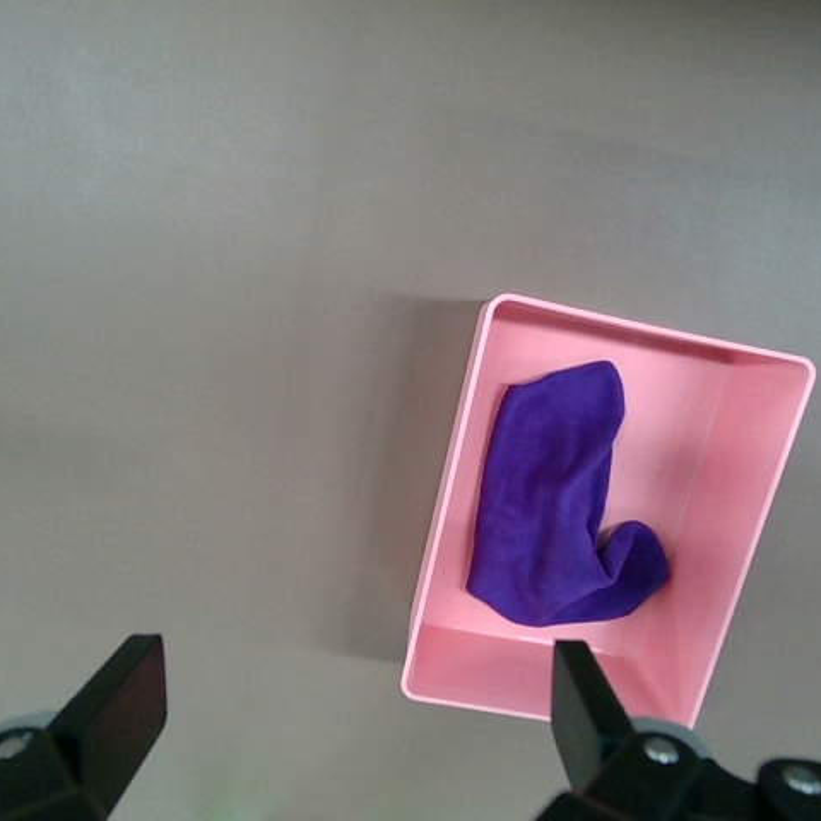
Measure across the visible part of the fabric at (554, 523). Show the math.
True size ≈ 22.5 cm
Edge pixels: (518, 385), (580, 622)
Size in the image = √((580 − 518)² + (622 − 385)²) = 245 px
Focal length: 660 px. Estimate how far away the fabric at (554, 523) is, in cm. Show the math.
Distance from the camera = focal length × true size / size in the image = 660 × 22.5 / 245 = 60.6 cm
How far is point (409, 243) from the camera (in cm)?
53.8
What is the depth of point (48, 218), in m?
0.528
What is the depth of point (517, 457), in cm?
57.1
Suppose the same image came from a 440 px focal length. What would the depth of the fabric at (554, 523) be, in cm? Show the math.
Distance from the camera = focal length × true size / size in the image = 440 × 22.5 / 245 = 40.4 cm
